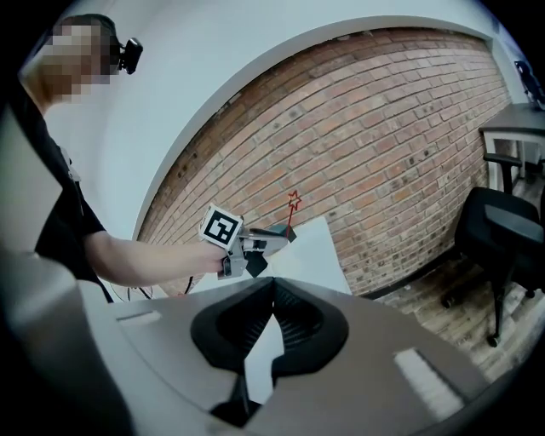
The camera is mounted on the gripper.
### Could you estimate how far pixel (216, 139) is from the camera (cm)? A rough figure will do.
roughly 56 cm

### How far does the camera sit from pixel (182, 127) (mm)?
roughly 434 mm

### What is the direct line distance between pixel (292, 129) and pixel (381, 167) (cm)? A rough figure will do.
roughly 41 cm

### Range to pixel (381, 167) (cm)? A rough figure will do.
roughly 43 cm

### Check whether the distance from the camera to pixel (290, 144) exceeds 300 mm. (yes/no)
yes

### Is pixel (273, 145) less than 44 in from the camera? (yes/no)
yes

